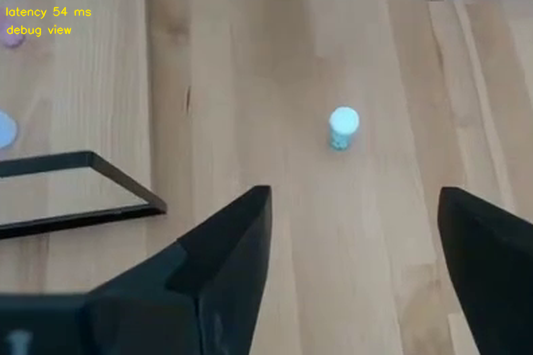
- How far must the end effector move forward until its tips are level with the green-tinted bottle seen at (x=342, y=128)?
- around 11.3 in
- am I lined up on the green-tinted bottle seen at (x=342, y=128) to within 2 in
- no
